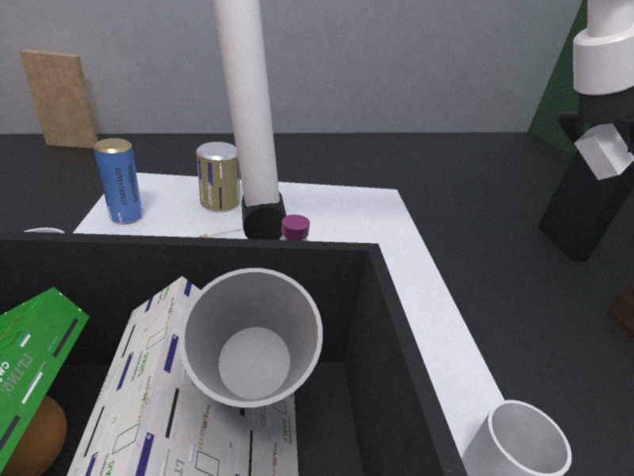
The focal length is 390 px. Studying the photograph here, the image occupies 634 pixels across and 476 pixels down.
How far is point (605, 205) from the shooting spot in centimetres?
176.6

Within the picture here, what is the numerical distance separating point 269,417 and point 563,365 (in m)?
1.424

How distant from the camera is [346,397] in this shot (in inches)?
17.01

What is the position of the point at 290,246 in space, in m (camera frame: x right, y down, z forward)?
(-0.025, 0.008, 0.369)

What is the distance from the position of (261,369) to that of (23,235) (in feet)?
0.787

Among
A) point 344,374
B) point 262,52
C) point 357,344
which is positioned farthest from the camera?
point 344,374

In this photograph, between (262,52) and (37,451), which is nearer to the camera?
(37,451)

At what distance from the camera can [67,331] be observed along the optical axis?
31.5 centimetres

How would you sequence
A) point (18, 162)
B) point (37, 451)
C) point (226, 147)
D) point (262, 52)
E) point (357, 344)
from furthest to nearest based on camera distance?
point (18, 162) > point (226, 147) > point (357, 344) > point (262, 52) > point (37, 451)

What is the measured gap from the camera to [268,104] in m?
0.408

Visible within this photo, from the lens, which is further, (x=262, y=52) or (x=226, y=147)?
(x=226, y=147)

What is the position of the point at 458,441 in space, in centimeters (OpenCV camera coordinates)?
(14.7, 21.2, 40.7)

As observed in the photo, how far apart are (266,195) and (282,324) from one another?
19.4 centimetres

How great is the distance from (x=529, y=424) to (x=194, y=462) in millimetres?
306

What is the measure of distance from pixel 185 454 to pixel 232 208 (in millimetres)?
528

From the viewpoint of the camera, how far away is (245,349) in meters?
0.312

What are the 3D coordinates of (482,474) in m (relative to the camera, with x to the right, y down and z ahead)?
(0.147, 0.210, 0.348)

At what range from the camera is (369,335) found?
363 millimetres

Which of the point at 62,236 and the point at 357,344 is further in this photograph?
the point at 357,344

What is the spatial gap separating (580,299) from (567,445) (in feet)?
5.454

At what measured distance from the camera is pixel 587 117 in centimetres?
49.9

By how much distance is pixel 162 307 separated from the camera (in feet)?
1.041

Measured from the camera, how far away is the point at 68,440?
36.3 centimetres
